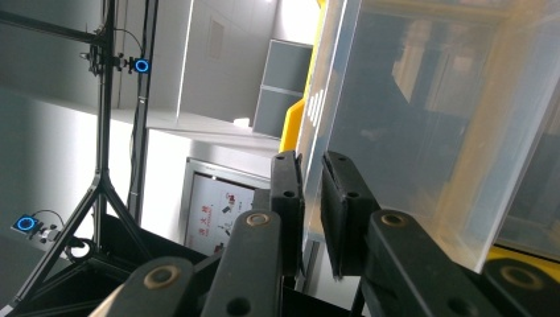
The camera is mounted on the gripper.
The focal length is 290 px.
Q1. Any idea how far the drawer seen at (423, 119) is from pixel (202, 38), in cm? Number only.
A1. 240

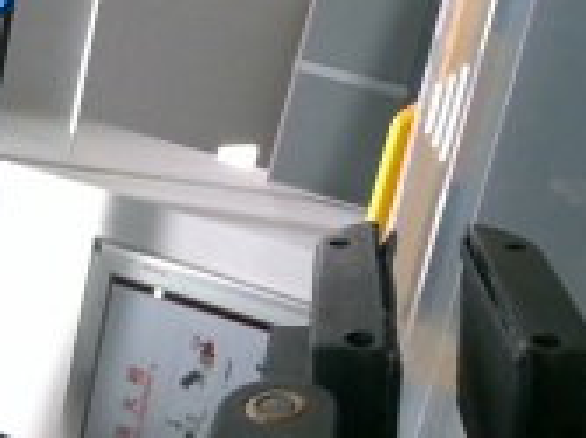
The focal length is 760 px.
Q2. Any idea how far pixel (524, 296) is from pixel (296, 110), in cm? Number only.
A2. 225

